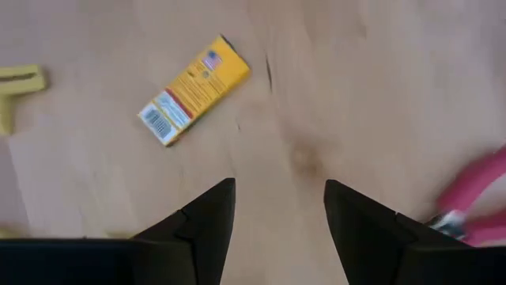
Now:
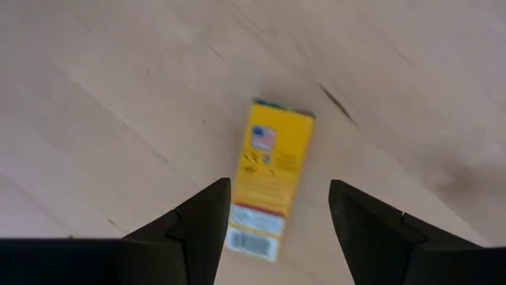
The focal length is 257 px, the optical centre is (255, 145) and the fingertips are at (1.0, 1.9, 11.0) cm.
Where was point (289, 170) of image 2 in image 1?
[216, 91]
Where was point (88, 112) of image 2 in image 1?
out of view
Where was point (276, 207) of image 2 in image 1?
[191, 108]
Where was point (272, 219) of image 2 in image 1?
[182, 116]
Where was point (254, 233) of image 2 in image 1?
[166, 117]
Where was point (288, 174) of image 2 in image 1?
[212, 92]
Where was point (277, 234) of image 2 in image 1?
[179, 127]
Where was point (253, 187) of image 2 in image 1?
[185, 86]
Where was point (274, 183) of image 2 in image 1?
[199, 92]
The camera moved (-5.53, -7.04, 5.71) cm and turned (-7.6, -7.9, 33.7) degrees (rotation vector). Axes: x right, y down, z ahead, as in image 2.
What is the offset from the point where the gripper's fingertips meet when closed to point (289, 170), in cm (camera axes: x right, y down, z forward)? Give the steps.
Same point in image 1: (216, 91)
Lens distortion: small
Without the rotation = (216, 91) rotated by (7.6, 7.9, -33.7) degrees = (216, 79)
Parallax in y = 79 - 170 = -91 px
Pixels from centre = 79 - 145 = -66 px
Depth = (focal length · move down - pixels from centre · move ahead) / parallax = (257 · (-7.04) - (-66) · 5.71) / (-91) = (-1809.28 - (-376.86)) / (-91) = -1432.42 / (-91) = 15.7 cm
Right of the camera = (x - centre x) · depth / focal length = (289 - 255) · 15.7 / 257 = 2.1 cm
Down from the camera = (y - centre y) · depth / focal length = (170 - 145) · 15.7 / 257 = 1.5 cm
Offset = (right, down, depth) - fingertips = (2.1, 1.5, 15.7) - (1.0, 1.9, 11.0) = (1.1, -0.4, 4.7) cm
Is that point where the fingertips would close? no
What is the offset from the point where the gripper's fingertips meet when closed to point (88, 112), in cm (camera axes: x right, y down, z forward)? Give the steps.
Same point in image 1: out of view, so can't triangulate
Depth ≈ 17.5 cm
Right of the camera = (x - centre x) · depth / focal length = (88 - 255) · 17.5 / 257 = -11.4 cm
Down from the camera = (y - centre y) · depth / focal length = (112 - 145) · 17.5 / 257 = -2.2 cm
Offset = (right, down, depth) - fingertips = (-11.4, -2.2, 17.5) - (1.0, 1.9, 11.0) = (-12.4, -4.1, 6.5) cm
Is that point where the fingertips would close? no
